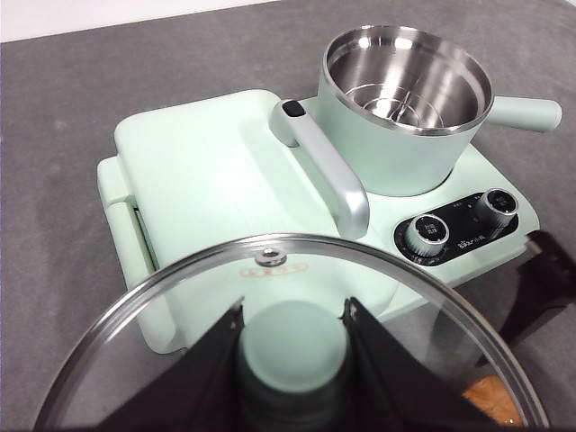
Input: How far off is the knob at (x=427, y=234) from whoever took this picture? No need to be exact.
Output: 14 inches
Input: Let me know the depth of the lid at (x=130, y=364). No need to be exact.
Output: 6 inches
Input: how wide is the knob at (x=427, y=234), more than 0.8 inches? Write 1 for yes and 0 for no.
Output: 1
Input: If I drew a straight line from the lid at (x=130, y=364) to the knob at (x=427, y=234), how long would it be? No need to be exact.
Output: 10 inches
